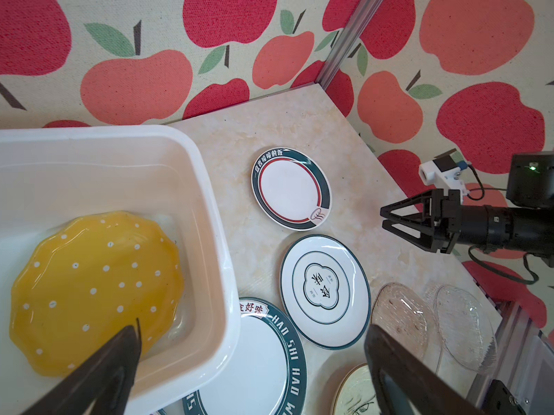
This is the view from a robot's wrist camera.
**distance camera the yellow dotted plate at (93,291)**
27.9 cm

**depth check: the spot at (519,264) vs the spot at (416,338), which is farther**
the spot at (519,264)

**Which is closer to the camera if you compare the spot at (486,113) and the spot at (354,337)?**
the spot at (354,337)

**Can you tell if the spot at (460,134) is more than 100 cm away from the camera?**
no

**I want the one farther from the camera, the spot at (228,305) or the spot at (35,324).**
the spot at (35,324)

